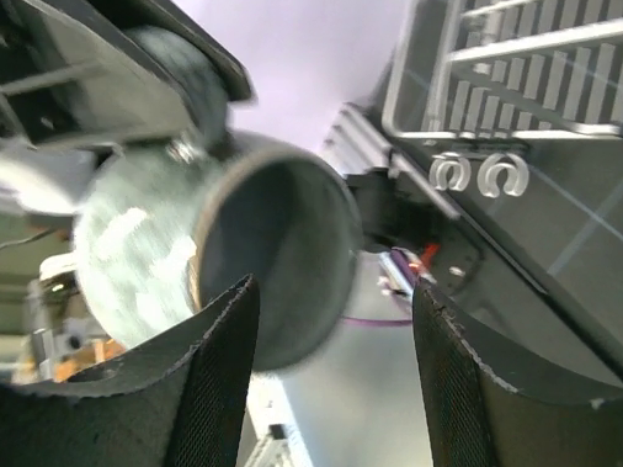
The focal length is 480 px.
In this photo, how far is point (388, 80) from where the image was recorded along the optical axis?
2.491 feet

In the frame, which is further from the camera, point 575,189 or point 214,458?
point 575,189

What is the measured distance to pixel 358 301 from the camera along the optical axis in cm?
72.6

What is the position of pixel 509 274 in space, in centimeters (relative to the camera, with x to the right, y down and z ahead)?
(21.5, 4.4, 51.1)

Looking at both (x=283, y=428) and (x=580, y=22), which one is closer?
(x=580, y=22)

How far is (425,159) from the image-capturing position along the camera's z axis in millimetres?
656

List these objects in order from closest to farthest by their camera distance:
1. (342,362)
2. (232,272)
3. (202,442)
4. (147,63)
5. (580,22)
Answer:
(202,442) → (147,63) → (232,272) → (580,22) → (342,362)

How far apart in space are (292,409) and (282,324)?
0.698 metres

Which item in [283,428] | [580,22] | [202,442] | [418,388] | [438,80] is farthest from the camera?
[283,428]

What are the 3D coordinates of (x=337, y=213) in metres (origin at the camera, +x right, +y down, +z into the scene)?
(0.011, -0.008, 0.190)

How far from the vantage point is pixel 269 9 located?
0.698 metres

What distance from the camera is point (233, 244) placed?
0.206 metres

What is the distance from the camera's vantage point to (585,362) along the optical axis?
0.427 m

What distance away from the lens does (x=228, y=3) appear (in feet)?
2.215

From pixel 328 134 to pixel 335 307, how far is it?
2.339ft

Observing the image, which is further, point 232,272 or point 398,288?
point 398,288

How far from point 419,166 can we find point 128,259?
21.92 inches

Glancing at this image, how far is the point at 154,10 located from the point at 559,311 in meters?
0.449

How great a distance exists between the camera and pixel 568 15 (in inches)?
19.46

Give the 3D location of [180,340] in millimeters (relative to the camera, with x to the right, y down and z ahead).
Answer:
(-26, 21, 96)

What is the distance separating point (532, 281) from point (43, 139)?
0.459 m

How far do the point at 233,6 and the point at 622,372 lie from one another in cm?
64.6

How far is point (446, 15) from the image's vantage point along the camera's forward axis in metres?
0.655
